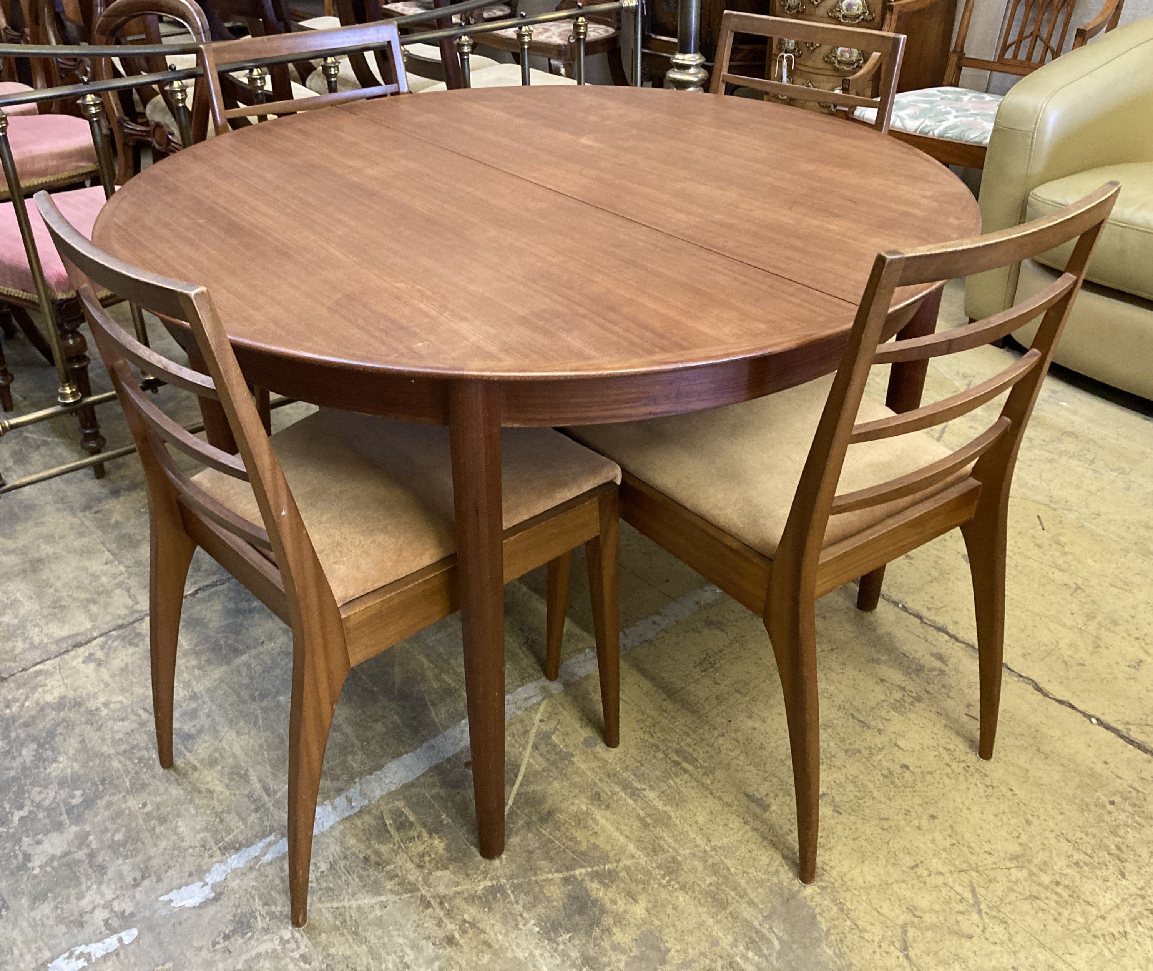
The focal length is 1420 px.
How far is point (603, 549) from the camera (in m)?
1.86
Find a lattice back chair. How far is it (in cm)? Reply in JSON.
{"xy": [324, 521], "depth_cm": 169.1}
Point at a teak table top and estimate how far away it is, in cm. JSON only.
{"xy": [537, 232], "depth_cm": 181.8}
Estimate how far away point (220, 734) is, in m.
2.02
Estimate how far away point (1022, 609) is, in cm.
223.4
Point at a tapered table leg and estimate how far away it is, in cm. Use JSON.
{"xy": [480, 592], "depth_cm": 166.5}
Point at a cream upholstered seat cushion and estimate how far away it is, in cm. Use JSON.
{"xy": [401, 490], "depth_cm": 173.9}
